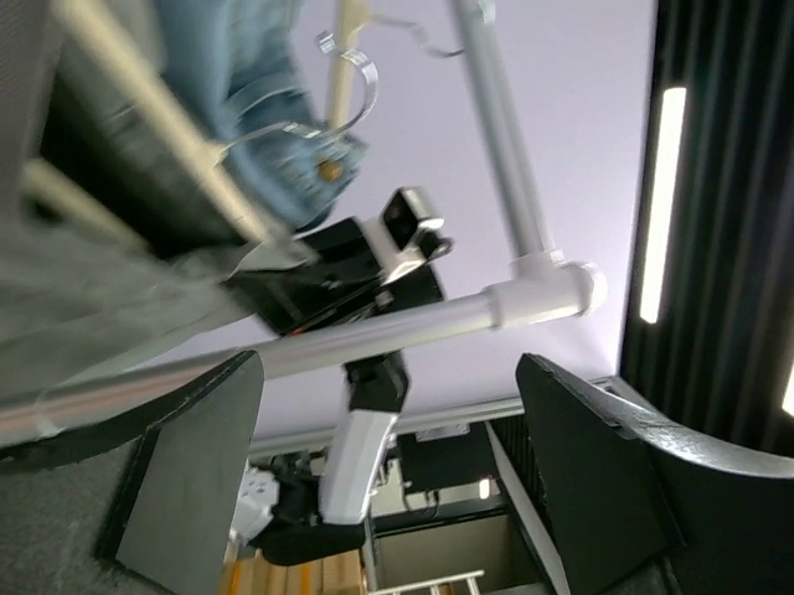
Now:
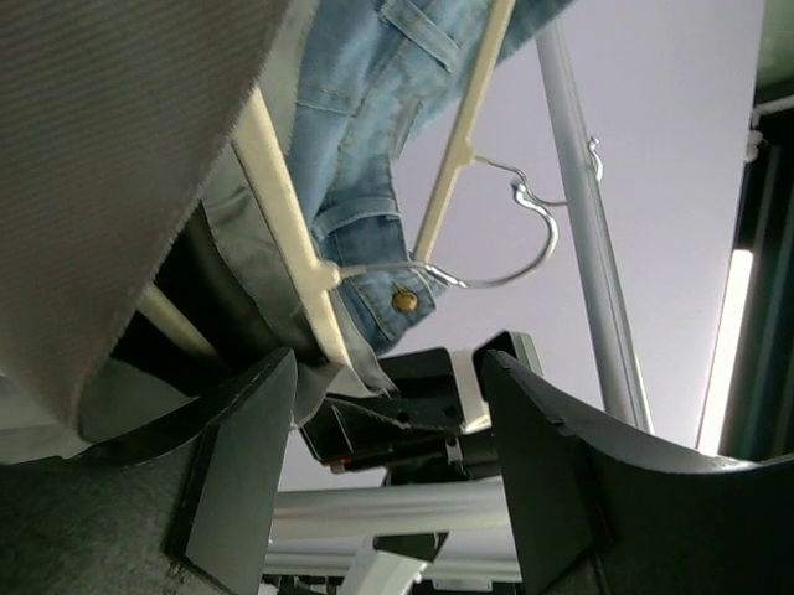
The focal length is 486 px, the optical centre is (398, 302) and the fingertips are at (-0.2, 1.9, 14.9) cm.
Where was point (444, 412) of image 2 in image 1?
[364, 266]
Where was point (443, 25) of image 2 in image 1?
out of view
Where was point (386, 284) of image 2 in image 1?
[305, 158]
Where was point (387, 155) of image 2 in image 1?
[281, 27]
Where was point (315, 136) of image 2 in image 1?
[202, 20]
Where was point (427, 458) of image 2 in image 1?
[364, 309]
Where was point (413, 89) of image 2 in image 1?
out of view
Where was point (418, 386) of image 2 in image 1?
[342, 251]
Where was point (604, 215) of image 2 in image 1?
[495, 61]
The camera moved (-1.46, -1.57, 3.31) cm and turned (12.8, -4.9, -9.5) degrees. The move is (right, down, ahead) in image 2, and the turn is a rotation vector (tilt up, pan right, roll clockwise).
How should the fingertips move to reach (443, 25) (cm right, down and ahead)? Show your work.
Match in image 1: out of view, so can't triangulate
Estimated depth ≈ 23.4 cm
Right of the camera ≈ 2.2 cm
Down from the camera ≈ -13.5 cm
Offset = (right, down, depth) - fingertips = (2.2, -13.5, 23.4) - (-0.2, 1.9, 14.9) = (2.4, -15.4, 8.5) cm
Would the fingertips close on that exact spot? no
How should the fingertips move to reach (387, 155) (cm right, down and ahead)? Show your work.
Match in image 1: (281, 27)
Lens distortion: small
Corrected for the turn = (281, 27) rotated by (-12.8, 4.9, 9.5) degrees = (366, 148)
Shift in x = 366 - 387 = -21 px
Pixels from centre = 366 - 398 = -32 px
Depth = (focal length * move right - pixels from centre * move ahead) / shift = (486 * (-1.46) - (-32) * 3.31) / (-21) = (-709.56 - (-105.92)) / (-21) = -603.64 / (-21) = 28.7 cm
Right of the camera = (x - centre x) * depth / focal length = (387 - 398) * 28.7 / 486 = -0.6 cm
Down from the camera = (y - centre y) * depth / focal length = (155 - 302) * 28.7 / 486 = -8.7 cm
Offset = (right, down, depth) - fingertips = (-0.6, -8.7, 28.7) - (-0.2, 1.9, 14.9) = (-0.4, -10.6, 13.8) cm
Would the fingertips close on that exact spot? no
